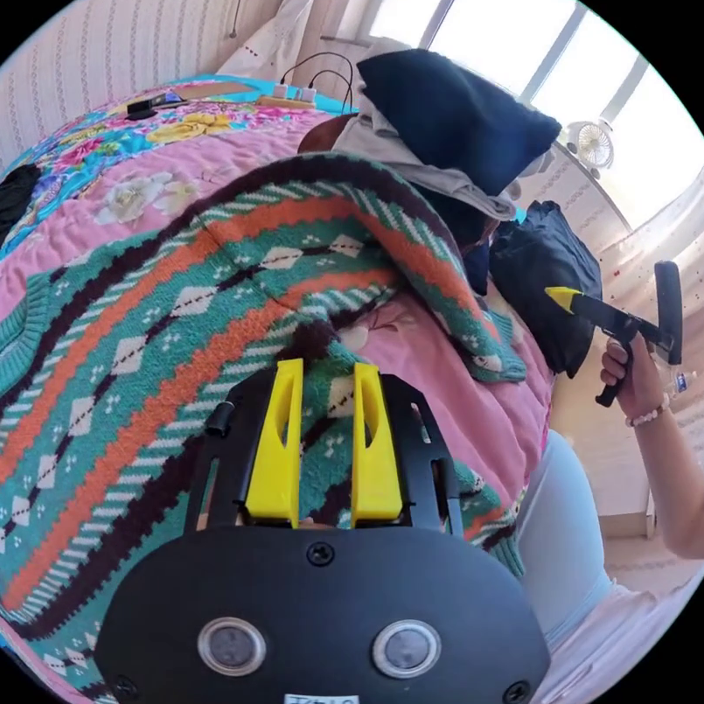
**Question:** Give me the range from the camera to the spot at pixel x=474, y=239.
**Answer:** about 28 centimetres

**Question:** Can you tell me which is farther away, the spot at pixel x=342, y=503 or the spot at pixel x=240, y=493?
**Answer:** the spot at pixel x=342, y=503

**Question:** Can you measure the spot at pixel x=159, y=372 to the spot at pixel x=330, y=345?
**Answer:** about 14 centimetres

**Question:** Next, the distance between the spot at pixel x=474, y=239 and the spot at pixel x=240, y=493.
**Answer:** about 35 centimetres

